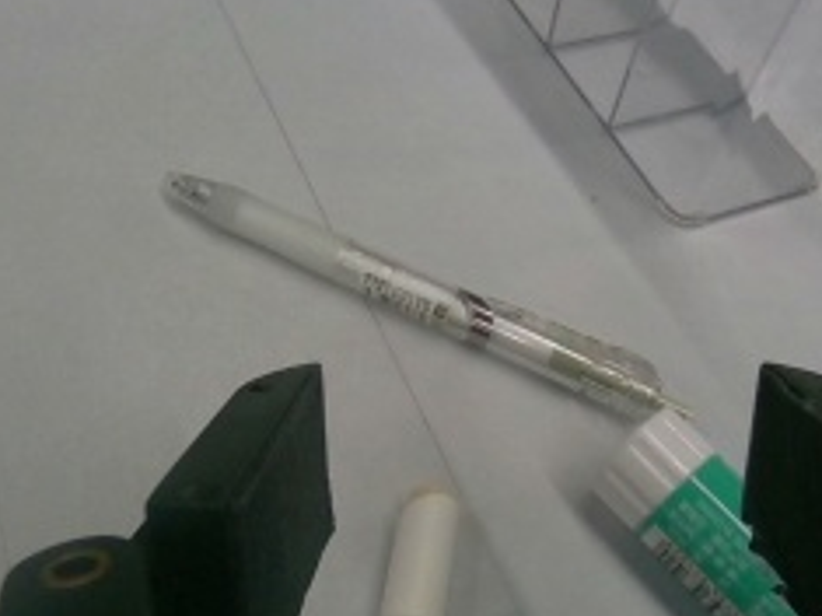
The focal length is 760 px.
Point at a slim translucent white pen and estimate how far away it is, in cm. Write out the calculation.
Position in the image: (592, 369)
Edges: (172, 175), (687, 410)
Apparent size = sqrt((687 - 172)**2 + (410 - 175)**2) = 566 px
Actual size ~ 14.7 cm
Distance = focal length * actual size / apparent size = 760 * 14.7 / 566 = 19.7 cm
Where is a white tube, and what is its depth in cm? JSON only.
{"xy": [414, 603], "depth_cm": 14.8}
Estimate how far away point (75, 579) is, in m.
0.07
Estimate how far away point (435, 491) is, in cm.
15.9
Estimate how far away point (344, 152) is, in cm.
22.3
